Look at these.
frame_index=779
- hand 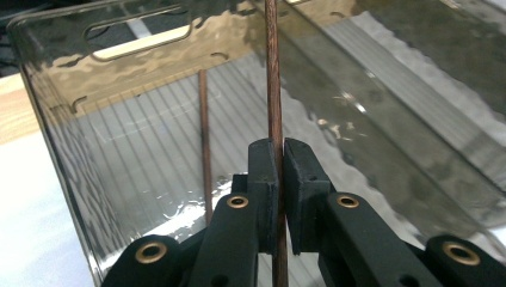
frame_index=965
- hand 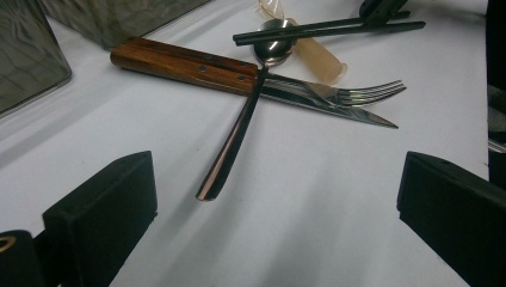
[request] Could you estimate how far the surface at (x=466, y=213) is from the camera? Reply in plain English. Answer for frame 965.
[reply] Approximately 6.2 centimeters.
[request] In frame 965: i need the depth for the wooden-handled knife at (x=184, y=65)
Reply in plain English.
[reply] About 17.8 centimeters.
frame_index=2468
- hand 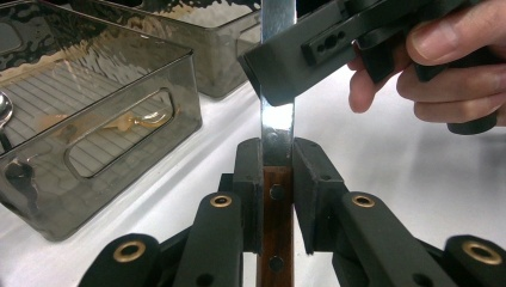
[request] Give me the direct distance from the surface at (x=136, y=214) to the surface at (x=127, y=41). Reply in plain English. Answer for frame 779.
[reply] Roughly 13.7 centimeters in a straight line.
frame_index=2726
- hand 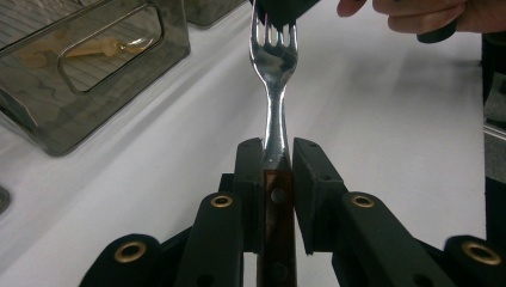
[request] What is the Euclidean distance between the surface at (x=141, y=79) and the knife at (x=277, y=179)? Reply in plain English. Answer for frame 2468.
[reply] That's roughly 12.8 centimeters.
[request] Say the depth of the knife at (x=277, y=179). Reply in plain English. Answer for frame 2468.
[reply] 9.4 centimeters from the camera.
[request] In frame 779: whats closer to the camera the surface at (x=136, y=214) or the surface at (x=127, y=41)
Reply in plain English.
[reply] Closer: the surface at (x=136, y=214)
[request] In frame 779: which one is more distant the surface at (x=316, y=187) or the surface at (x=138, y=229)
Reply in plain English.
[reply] My answer is the surface at (x=138, y=229).
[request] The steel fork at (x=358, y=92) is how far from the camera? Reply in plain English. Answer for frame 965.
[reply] Looks like 20.0 centimeters.
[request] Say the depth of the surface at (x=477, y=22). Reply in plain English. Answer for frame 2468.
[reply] Its depth is about 10.4 centimeters.
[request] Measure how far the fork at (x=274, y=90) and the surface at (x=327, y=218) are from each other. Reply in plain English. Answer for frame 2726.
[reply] I'd say 6.0 centimeters.
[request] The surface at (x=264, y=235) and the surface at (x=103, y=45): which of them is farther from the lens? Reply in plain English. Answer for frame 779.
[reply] I think the surface at (x=103, y=45).
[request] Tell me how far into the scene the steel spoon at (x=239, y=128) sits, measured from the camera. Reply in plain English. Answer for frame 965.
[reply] 14.8 centimeters from the camera.
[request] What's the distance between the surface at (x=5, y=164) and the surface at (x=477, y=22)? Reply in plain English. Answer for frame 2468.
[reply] Roughly 22.2 centimeters.
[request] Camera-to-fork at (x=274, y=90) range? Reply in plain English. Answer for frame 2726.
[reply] Depth: 11.3 centimeters.
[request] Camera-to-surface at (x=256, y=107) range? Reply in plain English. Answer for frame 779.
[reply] Maybe 23.8 centimeters.
